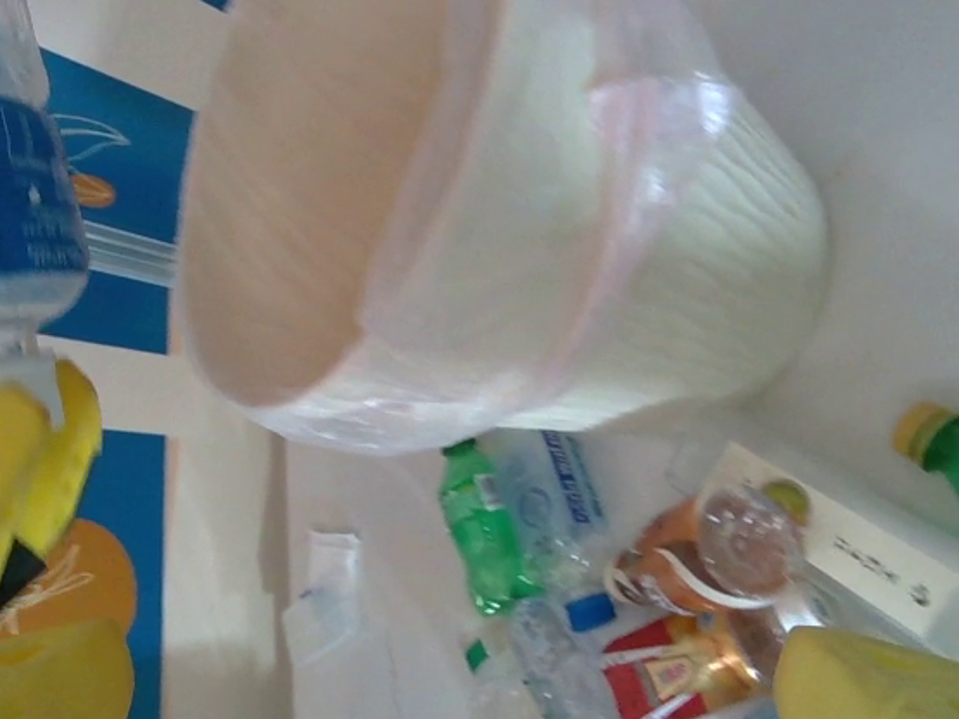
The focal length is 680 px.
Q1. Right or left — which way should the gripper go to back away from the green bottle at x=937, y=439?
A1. left

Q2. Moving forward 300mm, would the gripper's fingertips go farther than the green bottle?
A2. yes

